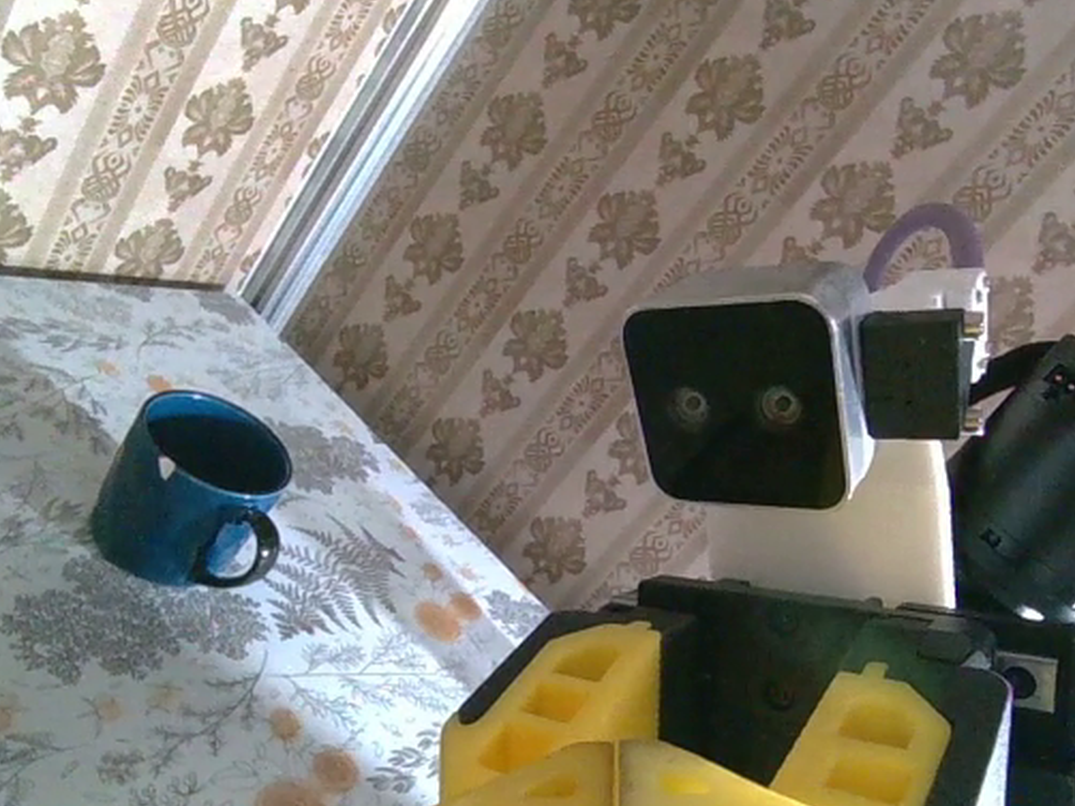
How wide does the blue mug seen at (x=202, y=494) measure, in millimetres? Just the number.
89
